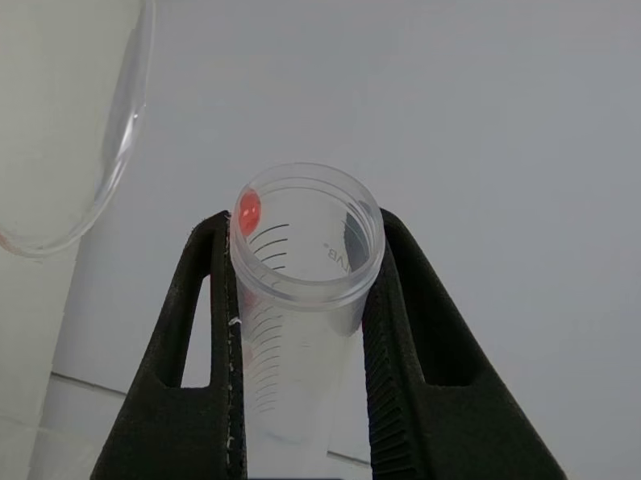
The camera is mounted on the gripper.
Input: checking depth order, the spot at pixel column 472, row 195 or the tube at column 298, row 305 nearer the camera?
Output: the tube at column 298, row 305
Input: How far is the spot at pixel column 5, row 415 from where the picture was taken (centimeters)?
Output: roughly 30.0 cm
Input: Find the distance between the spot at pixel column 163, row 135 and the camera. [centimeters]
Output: roughly 37.9 cm
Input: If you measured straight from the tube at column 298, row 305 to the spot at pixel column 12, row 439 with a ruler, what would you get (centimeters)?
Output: roughly 22.2 cm
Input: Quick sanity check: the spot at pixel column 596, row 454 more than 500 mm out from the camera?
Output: no
